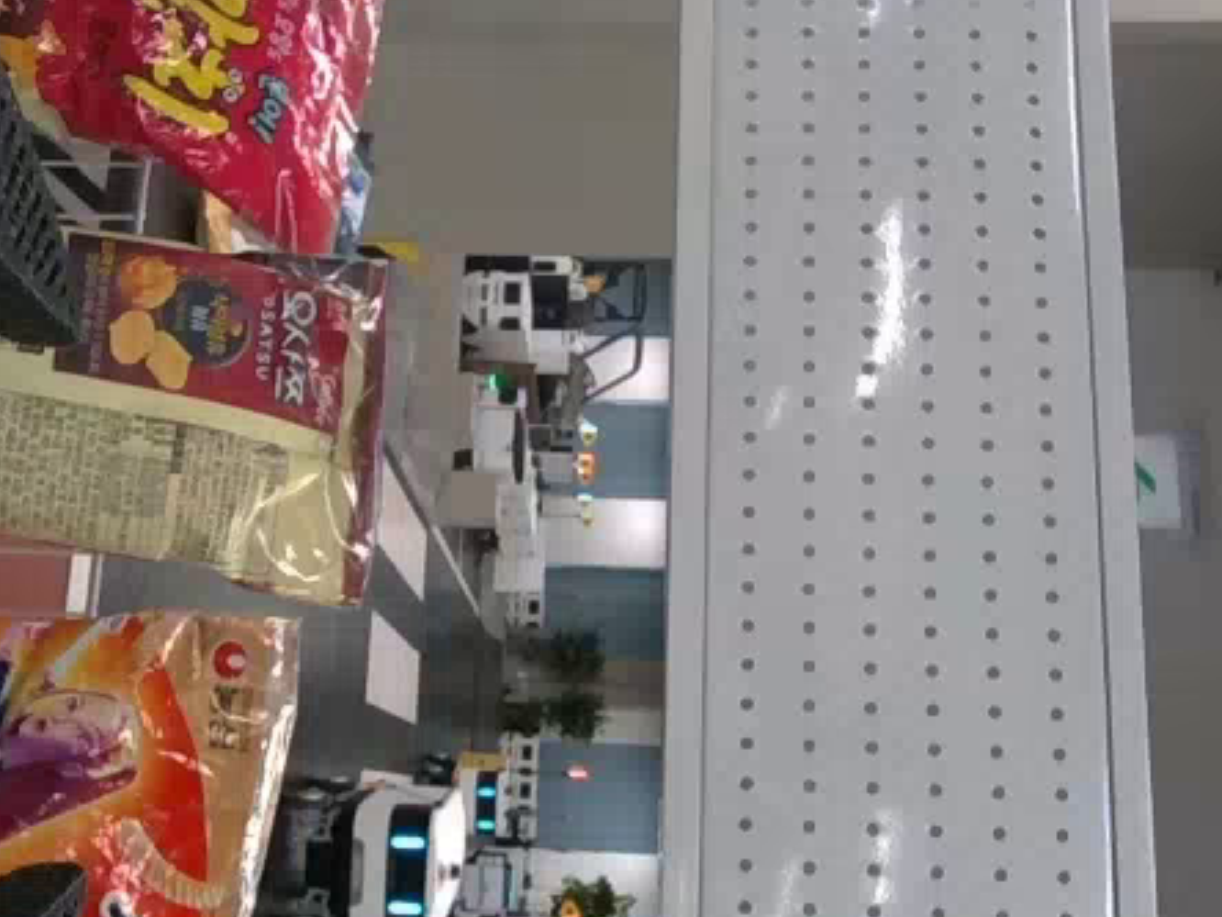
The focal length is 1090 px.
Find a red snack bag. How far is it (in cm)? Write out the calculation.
Location: (216, 56)
Endpoints: (34, 48), (362, 103)
Apparent span = sqrt((362 - 34)^2 + (103 - 48)^2) = 333 px
True span: about 14.4 cm
Depth = focal length * true span / apparent span = 1090 * 14.4 / 333 = 47.1 cm
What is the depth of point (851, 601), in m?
0.454
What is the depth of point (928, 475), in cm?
46.2
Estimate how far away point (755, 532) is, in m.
0.456
